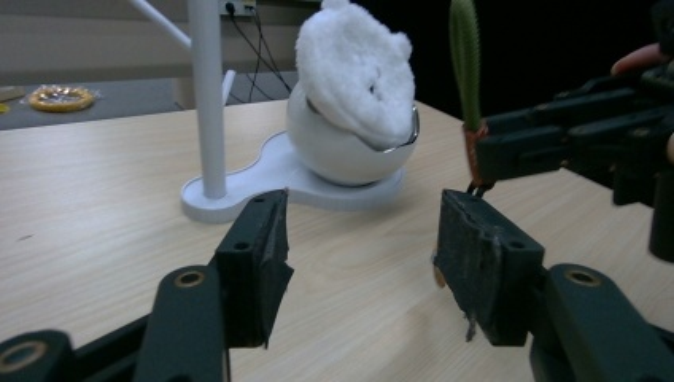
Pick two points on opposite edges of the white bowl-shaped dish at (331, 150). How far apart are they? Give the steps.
Physical size ≈ 12.0 cm
Edges: (287, 126), (409, 155)
Size in pixels = √((409 - 287)² + (155 - 126)²) = 125 px
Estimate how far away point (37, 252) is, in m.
0.236
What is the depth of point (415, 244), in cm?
31.7
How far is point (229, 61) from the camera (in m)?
1.712
